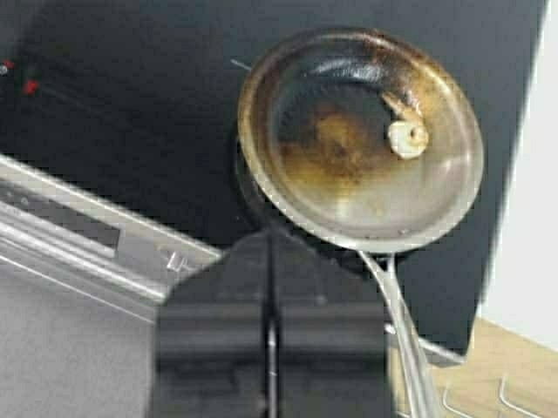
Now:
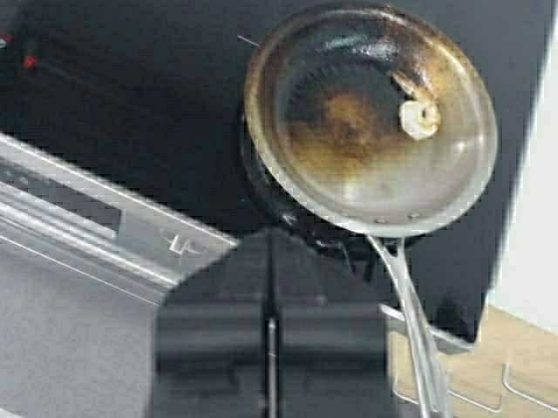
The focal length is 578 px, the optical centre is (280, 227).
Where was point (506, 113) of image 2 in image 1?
[493, 132]
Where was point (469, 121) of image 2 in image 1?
[455, 141]
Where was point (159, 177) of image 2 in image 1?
[156, 196]
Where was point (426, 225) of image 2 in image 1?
[419, 239]
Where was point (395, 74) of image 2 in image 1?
[384, 95]
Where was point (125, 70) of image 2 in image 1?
[122, 95]
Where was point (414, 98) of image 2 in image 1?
[402, 119]
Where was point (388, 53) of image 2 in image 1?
[376, 75]
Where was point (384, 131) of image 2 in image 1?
[374, 151]
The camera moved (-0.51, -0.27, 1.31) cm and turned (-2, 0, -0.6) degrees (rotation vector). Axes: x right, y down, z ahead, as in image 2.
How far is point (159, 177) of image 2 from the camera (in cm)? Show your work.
Same point in image 1: (156, 196)
Lens distortion: small
Corrected for the turn = (156, 196) rotated by (2, 0, 0.6) degrees = (156, 174)
Shift in x = 156 - 159 = -3 px, too small to triangulate
Depth ~ 43.1 cm
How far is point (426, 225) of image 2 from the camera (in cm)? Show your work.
Same point in image 1: (419, 239)
Lens distortion: small
Corrected for the turn = (419, 239) rotated by (2, 0, 0.6) degrees = (419, 220)
Shift in x = 419 - 426 = -7 px, too small to triangulate
Depth ~ 45.0 cm
